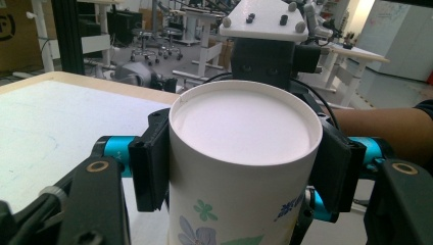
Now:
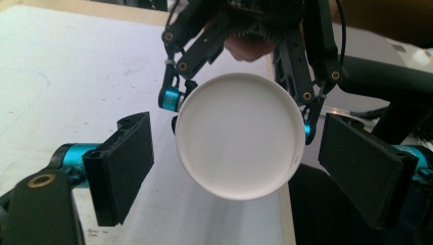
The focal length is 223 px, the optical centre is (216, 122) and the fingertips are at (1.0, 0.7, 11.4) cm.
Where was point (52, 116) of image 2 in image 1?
[51, 178]
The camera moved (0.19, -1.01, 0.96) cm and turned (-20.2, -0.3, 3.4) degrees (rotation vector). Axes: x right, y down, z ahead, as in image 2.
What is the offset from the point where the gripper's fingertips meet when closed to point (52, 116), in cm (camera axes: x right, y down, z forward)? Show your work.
In image 1: (51, 178)
Lens distortion: small
Without the rotation = (51, 178) rotated by (20.2, 0.3, -3.4) degrees = (59, 107)
Shift in y = 107 − 116 = -9 px, too small to triangulate
Depth ≈ 26.0 cm
Right of the camera ≈ -19.4 cm
Down from the camera ≈ -0.6 cm
From the fingertips = (right, down, depth) − fingertips = (-19.4, -0.6, 26.0) − (1.0, 0.7, 11.4) = (-20.4, -1.3, 14.6) cm
Would the fingertips close on that exact spot? no
